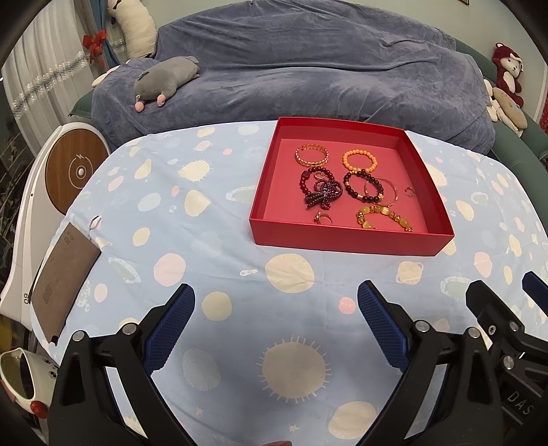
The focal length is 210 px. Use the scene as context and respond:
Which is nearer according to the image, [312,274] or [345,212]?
[312,274]

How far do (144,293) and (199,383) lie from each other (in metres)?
0.126

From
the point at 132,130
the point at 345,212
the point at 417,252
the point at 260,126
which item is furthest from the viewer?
the point at 132,130

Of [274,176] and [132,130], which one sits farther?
[132,130]

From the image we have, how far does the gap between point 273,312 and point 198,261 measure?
4.24 inches

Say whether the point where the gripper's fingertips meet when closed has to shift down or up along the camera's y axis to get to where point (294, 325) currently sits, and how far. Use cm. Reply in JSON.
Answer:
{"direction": "down", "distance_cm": 6.6}

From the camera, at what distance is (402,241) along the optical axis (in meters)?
0.199

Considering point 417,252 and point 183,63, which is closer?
point 417,252

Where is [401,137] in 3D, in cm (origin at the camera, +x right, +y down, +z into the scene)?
(23.7, -15.9, 31.7)

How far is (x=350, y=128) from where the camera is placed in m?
0.339

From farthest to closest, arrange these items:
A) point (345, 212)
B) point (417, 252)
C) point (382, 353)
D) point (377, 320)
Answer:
point (345, 212) → point (417, 252) → point (382, 353) → point (377, 320)

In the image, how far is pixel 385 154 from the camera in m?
0.338

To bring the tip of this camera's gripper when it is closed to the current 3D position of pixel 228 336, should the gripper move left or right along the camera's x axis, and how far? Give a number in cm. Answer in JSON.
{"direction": "left", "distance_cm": 4.6}

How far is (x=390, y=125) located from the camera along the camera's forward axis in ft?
2.381

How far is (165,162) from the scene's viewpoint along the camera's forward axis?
1.218 feet

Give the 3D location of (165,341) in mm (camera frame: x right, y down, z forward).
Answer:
(-47, 52, 72)

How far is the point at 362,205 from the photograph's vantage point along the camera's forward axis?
27.3 centimetres

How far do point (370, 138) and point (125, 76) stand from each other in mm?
1293

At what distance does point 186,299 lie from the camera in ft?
0.327

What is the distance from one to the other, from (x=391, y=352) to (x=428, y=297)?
0.183 m

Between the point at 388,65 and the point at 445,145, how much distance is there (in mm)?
832

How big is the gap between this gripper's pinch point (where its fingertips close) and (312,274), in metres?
0.102

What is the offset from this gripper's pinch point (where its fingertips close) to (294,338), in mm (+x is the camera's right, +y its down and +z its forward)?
(20, 76, 52)

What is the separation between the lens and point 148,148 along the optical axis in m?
0.426

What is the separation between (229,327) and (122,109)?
3.715 ft

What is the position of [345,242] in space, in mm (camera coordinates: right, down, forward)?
(76, 20, 216)

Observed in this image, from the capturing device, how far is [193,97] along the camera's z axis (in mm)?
760
